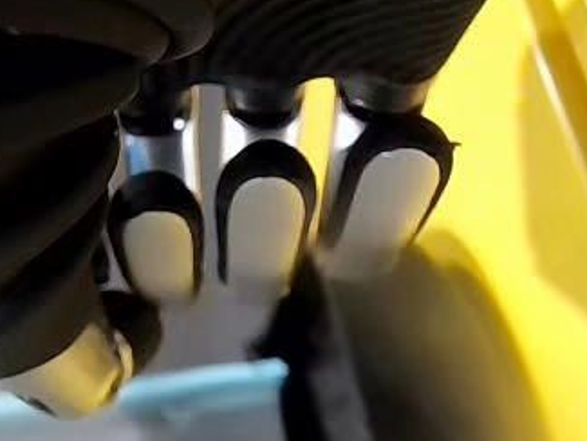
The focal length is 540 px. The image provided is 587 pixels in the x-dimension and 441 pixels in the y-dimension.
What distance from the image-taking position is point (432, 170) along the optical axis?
4.17 inches

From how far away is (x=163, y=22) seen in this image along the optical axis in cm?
5.7

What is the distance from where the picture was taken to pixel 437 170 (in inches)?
4.18

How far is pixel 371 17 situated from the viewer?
0.268 feet

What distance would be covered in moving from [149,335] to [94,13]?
7.0 centimetres

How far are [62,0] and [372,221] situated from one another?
0.079 metres

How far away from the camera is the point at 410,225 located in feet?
0.377

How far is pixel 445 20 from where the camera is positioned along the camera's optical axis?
86mm

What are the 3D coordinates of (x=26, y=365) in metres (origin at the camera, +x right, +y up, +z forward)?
(-0.035, -0.019, 0.066)

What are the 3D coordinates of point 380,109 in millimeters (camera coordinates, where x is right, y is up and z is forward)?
(14, 19, 104)

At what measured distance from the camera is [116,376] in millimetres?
91

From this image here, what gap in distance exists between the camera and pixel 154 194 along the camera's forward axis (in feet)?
0.317

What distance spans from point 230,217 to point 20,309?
53 mm

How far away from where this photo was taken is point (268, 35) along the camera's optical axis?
82mm

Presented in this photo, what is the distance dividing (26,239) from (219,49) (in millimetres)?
45

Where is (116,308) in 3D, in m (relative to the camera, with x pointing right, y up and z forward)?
(-0.033, -0.016, 0.098)
